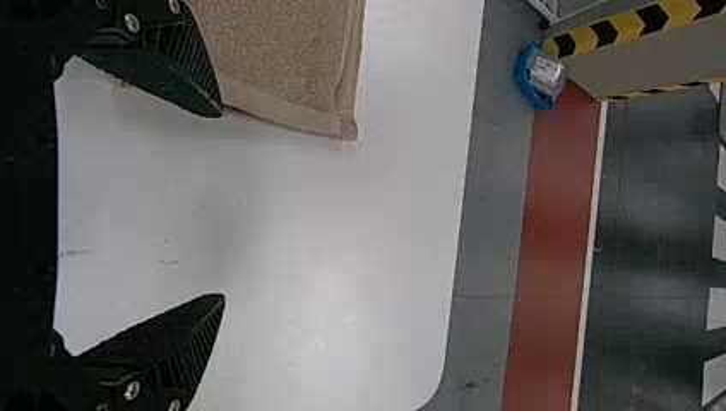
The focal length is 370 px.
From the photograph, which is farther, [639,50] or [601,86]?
[601,86]

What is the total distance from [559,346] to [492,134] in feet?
4.731

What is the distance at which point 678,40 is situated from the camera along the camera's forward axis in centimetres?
171.6

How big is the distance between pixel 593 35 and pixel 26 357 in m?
2.306

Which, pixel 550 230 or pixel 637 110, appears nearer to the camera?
pixel 550 230

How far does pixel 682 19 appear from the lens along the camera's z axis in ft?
5.186

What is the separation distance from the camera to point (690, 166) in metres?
3.980

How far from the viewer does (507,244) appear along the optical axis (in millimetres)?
1894

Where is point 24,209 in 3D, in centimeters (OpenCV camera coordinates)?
(-8.3, 0.1, 8.9)

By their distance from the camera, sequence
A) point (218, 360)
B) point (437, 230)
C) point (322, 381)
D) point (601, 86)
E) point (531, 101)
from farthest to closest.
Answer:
point (601, 86), point (531, 101), point (437, 230), point (322, 381), point (218, 360)

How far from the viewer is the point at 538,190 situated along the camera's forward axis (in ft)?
6.754

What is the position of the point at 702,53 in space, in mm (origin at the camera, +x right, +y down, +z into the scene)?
(1624, -729, 1796)

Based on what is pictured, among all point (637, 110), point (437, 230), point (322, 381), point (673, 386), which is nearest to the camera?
point (322, 381)

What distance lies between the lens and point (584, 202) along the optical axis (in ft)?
7.985

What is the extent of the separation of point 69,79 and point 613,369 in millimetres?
3599

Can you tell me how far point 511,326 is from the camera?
1944mm

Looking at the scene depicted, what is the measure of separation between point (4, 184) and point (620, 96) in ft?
9.762

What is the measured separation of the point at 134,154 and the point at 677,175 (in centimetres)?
474.1

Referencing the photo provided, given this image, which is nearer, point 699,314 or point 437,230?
point 437,230

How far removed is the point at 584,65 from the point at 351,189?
7.388ft

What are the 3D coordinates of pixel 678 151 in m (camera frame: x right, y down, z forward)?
(3.112, -0.525, 3.694)

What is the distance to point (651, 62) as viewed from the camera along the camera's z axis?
191.9 centimetres

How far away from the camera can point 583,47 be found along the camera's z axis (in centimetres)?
189.7
